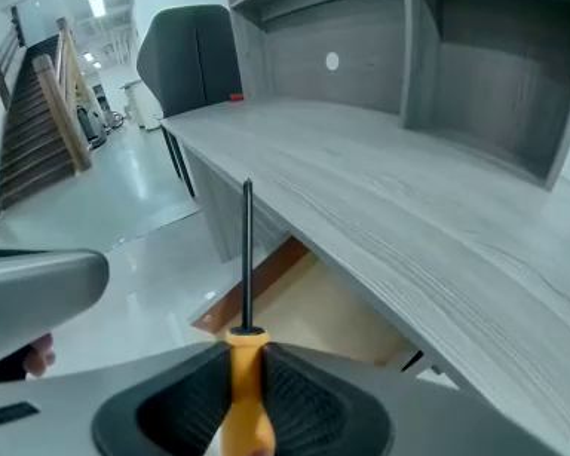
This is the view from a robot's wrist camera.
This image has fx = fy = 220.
Input: Estimate depth: the screwdriver at pixel <244, 421>.
Output: 0.09 m
